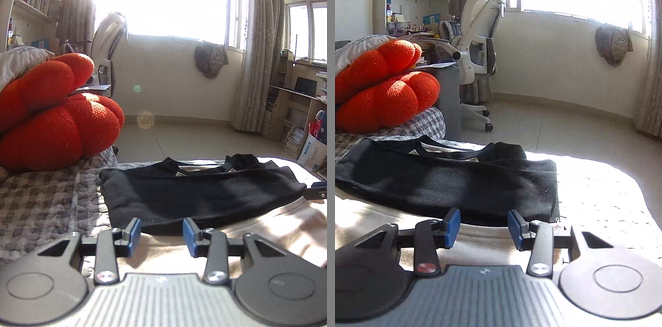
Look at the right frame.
Operator: What is the true 3D distance from the surface at (579, 138) to the cream garment near (338, 222)? Tell me briefly.
Robot: About 1526 millimetres apart.
Operator: What is the distance between the camera and the black garment near (441, 183)? Answer in a sentence.
Robot: It's roughly 263 millimetres from the lens.
Operator: What's the distance to the surface at (400, 83) from the camera position? Answer in a sentence.
Robot: That's 455 millimetres.
Operator: For this photo, is the cream garment near (338, 222) or the white office chair near (478, 45) closer to the camera? Answer in a sentence.
Robot: That would be the cream garment.
